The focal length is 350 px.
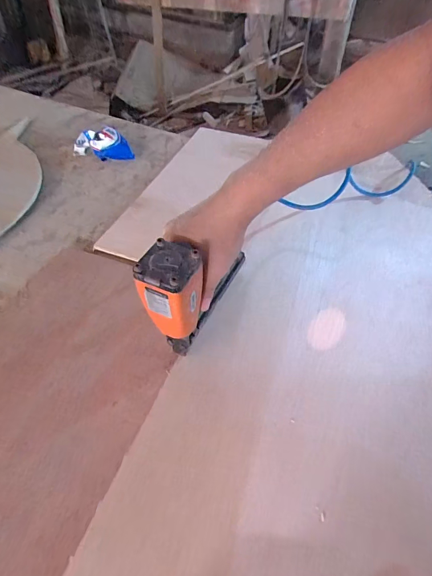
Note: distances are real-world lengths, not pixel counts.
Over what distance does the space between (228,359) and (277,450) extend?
12.5cm

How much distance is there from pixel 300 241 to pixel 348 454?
341 millimetres

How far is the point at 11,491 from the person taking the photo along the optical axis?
368 millimetres

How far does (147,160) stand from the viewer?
2.589 feet

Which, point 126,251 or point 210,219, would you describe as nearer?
point 210,219

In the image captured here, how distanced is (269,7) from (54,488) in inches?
102.94

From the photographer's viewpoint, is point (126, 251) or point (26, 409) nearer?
point (26, 409)

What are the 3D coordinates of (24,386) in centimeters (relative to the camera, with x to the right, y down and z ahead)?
(-24.2, 12.5, 44.4)

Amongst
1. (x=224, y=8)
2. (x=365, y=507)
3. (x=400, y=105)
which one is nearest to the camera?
(x=400, y=105)

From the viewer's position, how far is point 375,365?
0.473m

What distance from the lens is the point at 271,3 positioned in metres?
2.066

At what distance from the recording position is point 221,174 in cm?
72.4

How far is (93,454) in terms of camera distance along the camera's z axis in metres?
0.393

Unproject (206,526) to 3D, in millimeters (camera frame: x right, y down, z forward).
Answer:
(-10, 241, 357)

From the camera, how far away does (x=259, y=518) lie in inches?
14.22

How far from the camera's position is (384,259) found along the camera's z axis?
1.959 feet

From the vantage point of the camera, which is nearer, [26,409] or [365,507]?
[365,507]

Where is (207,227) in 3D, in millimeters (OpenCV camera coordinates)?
(-9, -64, 373)

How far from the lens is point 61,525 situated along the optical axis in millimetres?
349

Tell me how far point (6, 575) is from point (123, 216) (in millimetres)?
498

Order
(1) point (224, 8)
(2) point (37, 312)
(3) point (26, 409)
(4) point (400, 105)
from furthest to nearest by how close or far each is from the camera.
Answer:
(1) point (224, 8) > (2) point (37, 312) > (3) point (26, 409) > (4) point (400, 105)

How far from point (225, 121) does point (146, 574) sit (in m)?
2.618

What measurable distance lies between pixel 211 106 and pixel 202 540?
2.818 meters
